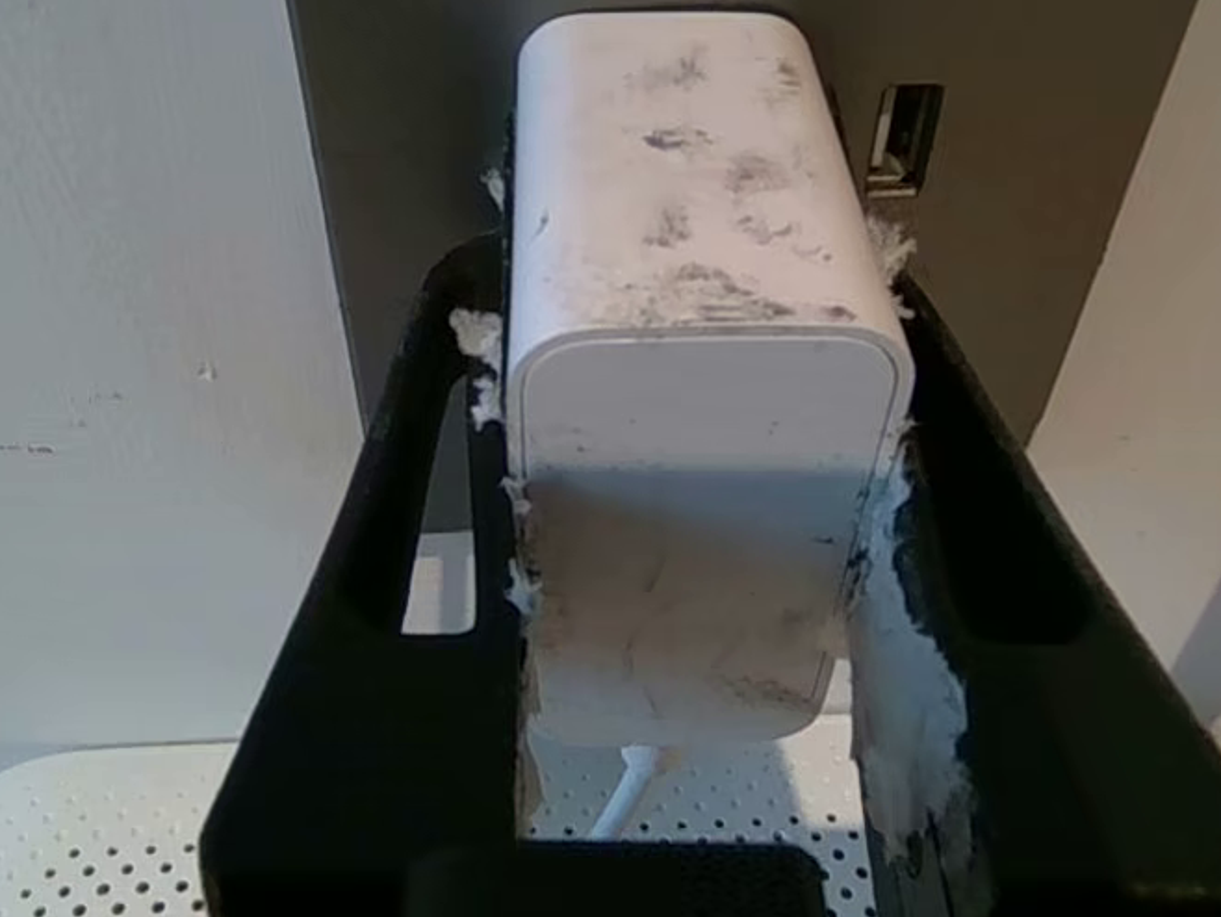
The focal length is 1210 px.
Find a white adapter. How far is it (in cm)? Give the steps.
Location: (706, 351)
Edges: (507, 377), (912, 377)
Apparent span = 912 - 507 = 405 px
Actual span ~ 2.9 cm
Distance from the camera = focal length * actual span / apparent span = 1210 * 2.9 / 405 = 8.7 cm
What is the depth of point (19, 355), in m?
0.144
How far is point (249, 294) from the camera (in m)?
0.138
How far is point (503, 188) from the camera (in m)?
0.117
